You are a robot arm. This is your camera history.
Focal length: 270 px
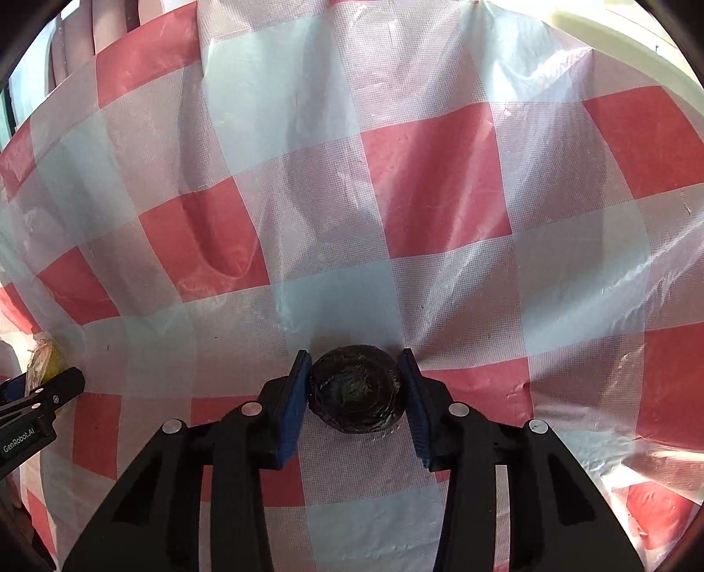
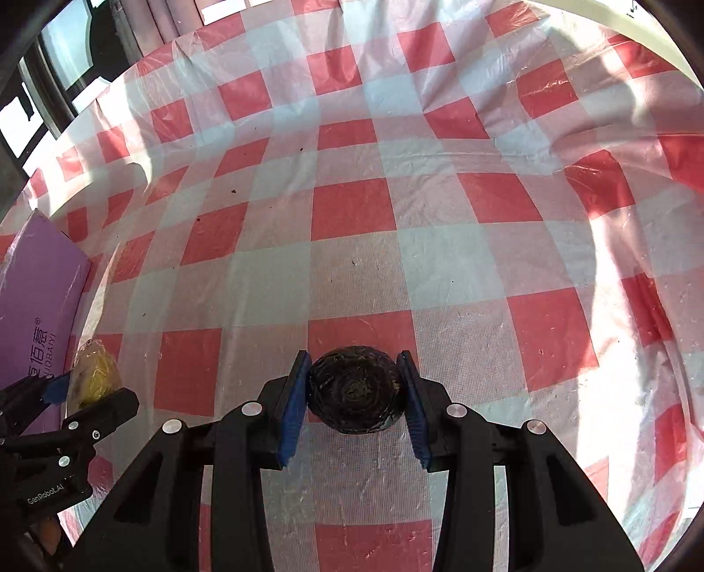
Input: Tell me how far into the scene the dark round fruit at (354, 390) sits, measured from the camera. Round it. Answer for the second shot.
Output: 4 in from the camera.
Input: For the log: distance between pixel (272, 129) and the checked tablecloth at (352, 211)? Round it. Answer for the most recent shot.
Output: I'd say 7 in.
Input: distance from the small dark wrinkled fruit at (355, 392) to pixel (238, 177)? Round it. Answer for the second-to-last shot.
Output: roughly 4 in
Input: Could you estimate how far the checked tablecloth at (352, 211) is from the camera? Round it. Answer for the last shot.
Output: About 7 in.
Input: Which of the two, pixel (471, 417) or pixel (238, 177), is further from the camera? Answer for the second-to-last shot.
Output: Pixel (238, 177) is the more distant one.
